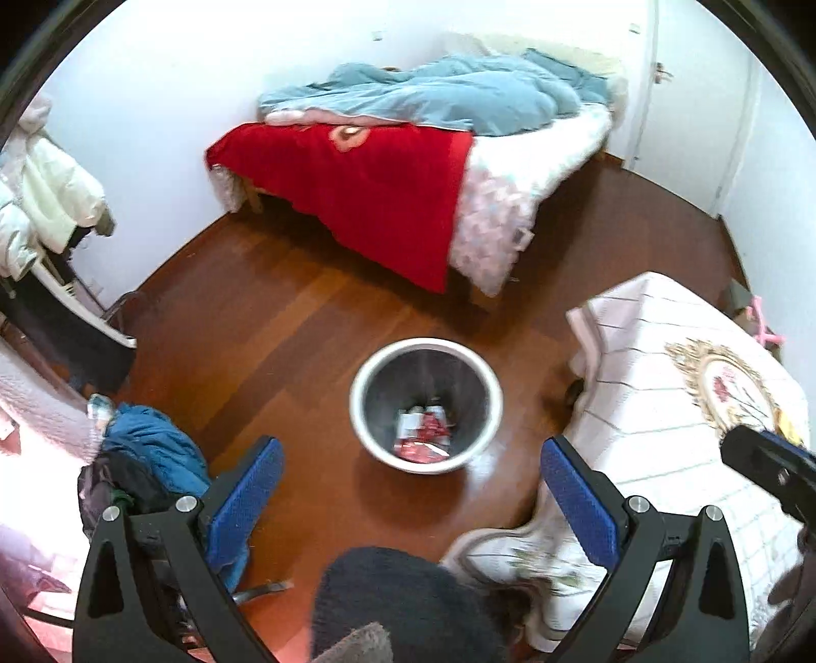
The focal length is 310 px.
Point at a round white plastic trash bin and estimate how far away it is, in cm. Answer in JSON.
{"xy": [412, 371], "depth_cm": 61.7}
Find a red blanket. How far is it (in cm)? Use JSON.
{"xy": [383, 187], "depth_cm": 75.2}
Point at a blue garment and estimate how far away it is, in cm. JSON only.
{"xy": [185, 463], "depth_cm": 55.3}
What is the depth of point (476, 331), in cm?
90.2
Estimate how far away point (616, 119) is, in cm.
148.4
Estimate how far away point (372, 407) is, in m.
0.57
